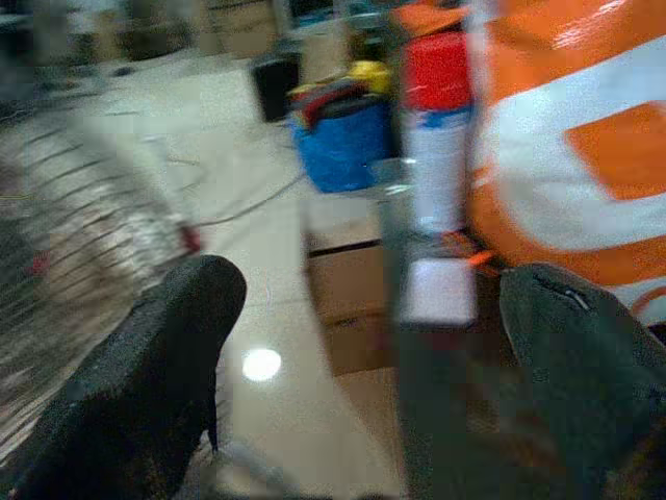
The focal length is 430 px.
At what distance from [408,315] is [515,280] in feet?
0.960

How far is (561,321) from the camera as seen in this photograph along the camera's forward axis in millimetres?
75

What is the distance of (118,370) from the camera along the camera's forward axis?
0.060m

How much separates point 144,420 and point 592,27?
0.899 feet

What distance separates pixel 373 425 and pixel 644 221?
2.333 feet

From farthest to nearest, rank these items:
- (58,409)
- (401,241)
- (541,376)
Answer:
(401,241), (541,376), (58,409)

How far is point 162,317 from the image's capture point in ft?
0.230

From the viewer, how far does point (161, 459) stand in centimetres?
6.5

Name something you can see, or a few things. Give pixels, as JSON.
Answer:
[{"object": "blue container", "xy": [343, 141]}, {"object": "wire grille", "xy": [83, 251]}]

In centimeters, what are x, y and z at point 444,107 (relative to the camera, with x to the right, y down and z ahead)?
(8.6, -11.2, 33.4)

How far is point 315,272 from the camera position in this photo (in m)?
0.905

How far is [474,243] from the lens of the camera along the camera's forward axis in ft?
1.209

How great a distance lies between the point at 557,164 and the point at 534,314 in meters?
0.208

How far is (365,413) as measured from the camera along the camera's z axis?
0.877 m

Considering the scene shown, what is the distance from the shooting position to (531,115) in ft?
0.842

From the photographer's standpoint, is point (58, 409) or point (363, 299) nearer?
point (58, 409)

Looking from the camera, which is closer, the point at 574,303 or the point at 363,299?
the point at 574,303

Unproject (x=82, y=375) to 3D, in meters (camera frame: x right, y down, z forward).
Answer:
(-0.036, 0.018, 0.060)
